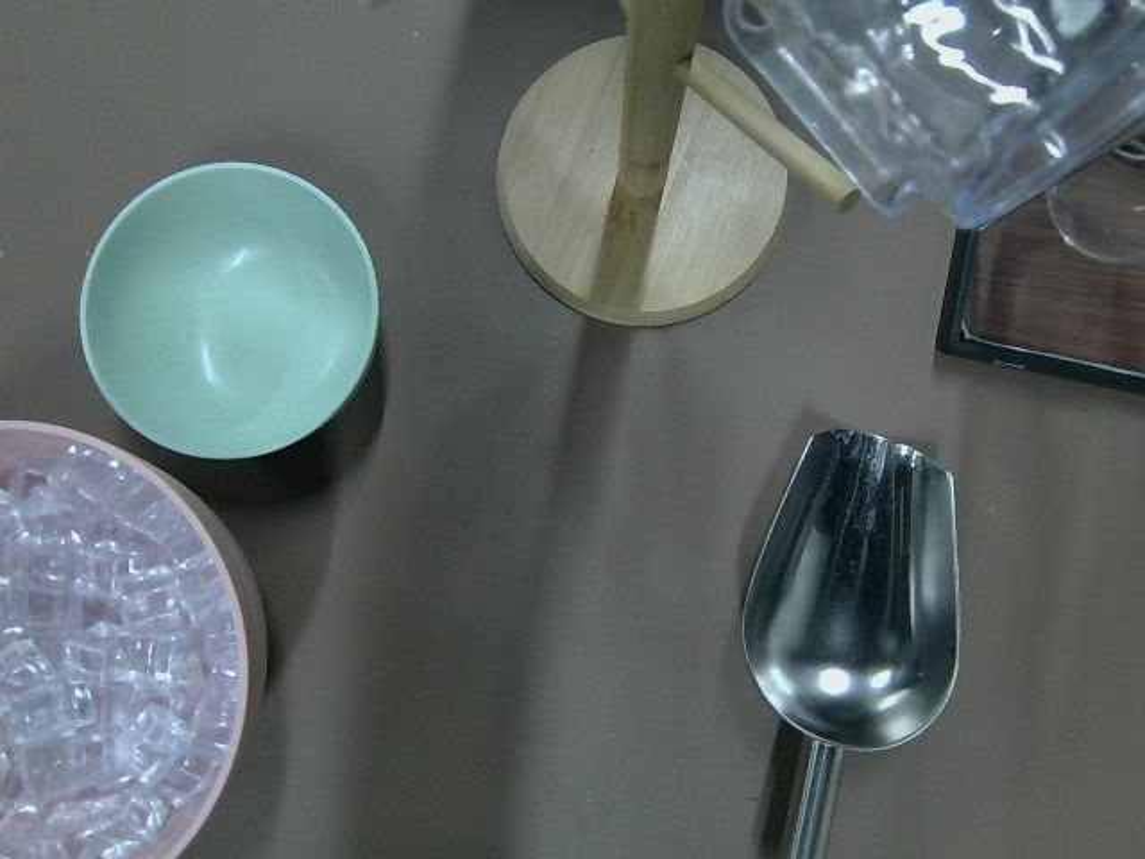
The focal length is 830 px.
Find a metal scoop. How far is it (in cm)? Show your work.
Pixel: (852, 591)
Edges: (745, 644), (958, 644)
Apparent size = 958 - 745 = 213 px
True size ≈ 9.6 cm
Distance = focal length × true size / apparent size = 830 × 9.6 / 213 = 37.4 cm
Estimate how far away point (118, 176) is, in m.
0.435
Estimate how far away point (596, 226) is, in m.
0.417
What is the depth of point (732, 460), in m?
0.416
